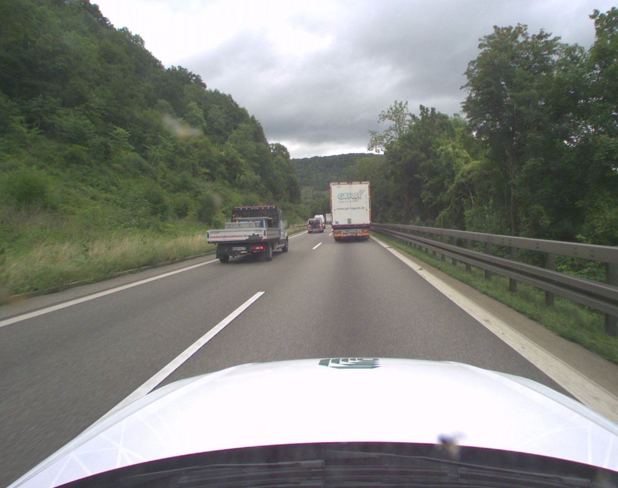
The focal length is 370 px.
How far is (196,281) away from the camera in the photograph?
33.5 ft

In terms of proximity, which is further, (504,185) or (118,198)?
(118,198)

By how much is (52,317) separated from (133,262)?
6.31 meters

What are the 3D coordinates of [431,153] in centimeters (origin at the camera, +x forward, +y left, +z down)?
(3238, -1135, -820)

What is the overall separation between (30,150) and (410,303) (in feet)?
209

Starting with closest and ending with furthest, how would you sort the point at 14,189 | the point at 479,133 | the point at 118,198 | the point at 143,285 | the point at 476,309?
the point at 476,309, the point at 143,285, the point at 479,133, the point at 14,189, the point at 118,198

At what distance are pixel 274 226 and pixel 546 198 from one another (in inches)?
453

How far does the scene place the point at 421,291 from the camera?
762 centimetres

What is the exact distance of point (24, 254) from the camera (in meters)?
10.9

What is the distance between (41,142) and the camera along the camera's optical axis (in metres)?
56.0

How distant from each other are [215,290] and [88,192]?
141 feet

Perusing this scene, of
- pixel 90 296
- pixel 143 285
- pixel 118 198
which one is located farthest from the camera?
pixel 118 198

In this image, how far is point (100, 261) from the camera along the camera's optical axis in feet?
36.2

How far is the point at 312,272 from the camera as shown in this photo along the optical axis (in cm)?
1109

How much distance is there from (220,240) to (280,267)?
7.32 ft

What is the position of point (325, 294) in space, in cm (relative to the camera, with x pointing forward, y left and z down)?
(777, -40, 103)

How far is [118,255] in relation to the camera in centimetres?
1220

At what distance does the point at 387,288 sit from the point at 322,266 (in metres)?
4.50

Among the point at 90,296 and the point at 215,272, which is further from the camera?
the point at 215,272

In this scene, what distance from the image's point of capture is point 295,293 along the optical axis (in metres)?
8.01

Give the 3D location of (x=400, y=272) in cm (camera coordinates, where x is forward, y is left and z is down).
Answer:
(1031, -265, 77)

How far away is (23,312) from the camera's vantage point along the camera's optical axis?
24.1ft

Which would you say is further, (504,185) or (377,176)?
(377,176)
